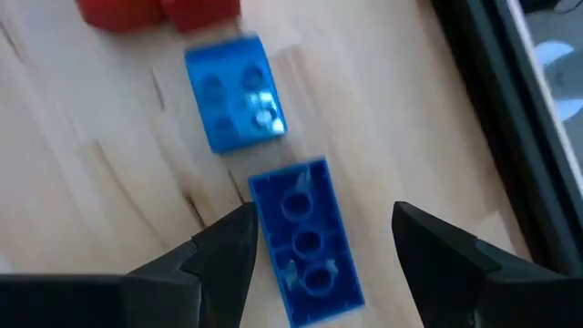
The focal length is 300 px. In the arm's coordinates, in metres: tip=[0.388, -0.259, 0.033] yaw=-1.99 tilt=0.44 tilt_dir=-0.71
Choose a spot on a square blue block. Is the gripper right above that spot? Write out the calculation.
Square blue block: at (235, 91)
Going straight down, the gripper lands at: (320, 213)
Gap right in the image ≈ -0.033 m
Gap up in the image ≈ 0.048 m
Image right, in the arm's axes = (cos(yaw), sin(yaw)) = (cos(-1.99), sin(-1.99)) = (-0.407, -0.913)
Image up, in the arm's axes = (-sin(yaw), cos(yaw)) = (0.913, -0.407)
Move = gap right × image right + gap up × image up = -0.033 × (-0.407, -0.913) + 0.048 × (0.913, -0.407) = (0.057, 0.011) m
Target = tip + move = (0.388, -0.259) + (0.057, 0.011) = (0.445, -0.248) m
Distance to move = √(0.057² + 0.011²) = 0.058 m
Lined up (within 0.02 m)? 0.058 ≥ 0.02, so no
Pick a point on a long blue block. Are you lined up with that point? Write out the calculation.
Long blue block: at (305, 241)
Going straight down, the gripper lands at: (320, 213)
Gap right in the image ≈ -0.005 m
Gap up in the image ≈ -0.011 m
Image right, in the arm's axes = (cos(yaw), sin(yaw)) = (cos(-1.99), sin(-1.99)) = (-0.407, -0.913)
Image up, in the arm's axes = (-sin(yaw), cos(yaw)) = (0.913, -0.407)
Move = gap right × image right + gap up × image up = -0.005 × (-0.407, -0.913) + (-0.011) × (0.913, -0.407) = (-0.008, 0.009) m
Target = tip + move = (0.388, -0.259) + (-0.008, 0.009) = (0.380, -0.250) m
Distance to move = √((-0.008)² + 0.009²) = 0.012 m
Lined up (within 0.02 m)? 0.012 < 0.02, so yes
